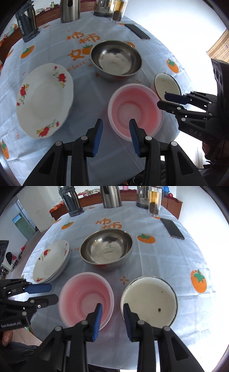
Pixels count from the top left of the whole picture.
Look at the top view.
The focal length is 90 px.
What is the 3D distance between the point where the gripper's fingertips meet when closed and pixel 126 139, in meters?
0.044

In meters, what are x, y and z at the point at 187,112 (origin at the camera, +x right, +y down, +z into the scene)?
(0.113, 0.022, 0.102)

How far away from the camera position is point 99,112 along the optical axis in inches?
7.78

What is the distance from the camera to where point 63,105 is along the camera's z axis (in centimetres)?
16.1

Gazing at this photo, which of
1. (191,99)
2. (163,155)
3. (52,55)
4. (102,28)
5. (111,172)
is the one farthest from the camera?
(102,28)

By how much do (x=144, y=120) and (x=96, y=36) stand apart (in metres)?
0.351

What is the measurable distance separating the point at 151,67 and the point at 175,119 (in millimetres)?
201

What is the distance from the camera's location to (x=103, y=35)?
302mm

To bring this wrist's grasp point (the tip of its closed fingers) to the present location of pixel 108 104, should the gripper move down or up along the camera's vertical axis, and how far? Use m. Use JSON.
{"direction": "up", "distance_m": 0.024}

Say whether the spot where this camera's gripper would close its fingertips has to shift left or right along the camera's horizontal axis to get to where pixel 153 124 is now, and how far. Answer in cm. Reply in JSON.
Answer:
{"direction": "right", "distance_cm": 8.3}

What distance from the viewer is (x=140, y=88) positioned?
184 mm

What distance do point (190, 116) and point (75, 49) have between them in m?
0.353

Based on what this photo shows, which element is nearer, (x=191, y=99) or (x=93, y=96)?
(x=191, y=99)

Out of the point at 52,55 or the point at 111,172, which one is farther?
the point at 52,55

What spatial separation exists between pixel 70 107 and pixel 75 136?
71 millimetres

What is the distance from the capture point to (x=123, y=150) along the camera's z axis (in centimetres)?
17.8

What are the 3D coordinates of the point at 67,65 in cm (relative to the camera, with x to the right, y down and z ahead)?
(-14.3, -9.8, 22.1)

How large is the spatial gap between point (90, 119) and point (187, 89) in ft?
1.342

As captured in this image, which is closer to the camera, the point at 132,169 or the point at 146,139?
the point at 146,139

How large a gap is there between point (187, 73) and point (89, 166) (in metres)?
0.585

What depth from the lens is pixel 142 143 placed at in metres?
0.069

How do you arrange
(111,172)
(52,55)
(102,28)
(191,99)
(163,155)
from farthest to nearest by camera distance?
(102,28) > (52,55) > (111,172) > (191,99) > (163,155)

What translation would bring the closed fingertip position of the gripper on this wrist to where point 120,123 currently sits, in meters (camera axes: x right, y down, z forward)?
(0.011, 0.022, 0.066)

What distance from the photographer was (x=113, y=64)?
23.5 centimetres

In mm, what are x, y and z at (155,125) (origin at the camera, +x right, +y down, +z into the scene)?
(85, 56, 167)

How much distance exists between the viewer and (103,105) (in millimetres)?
205

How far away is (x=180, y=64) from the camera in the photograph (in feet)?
1.188
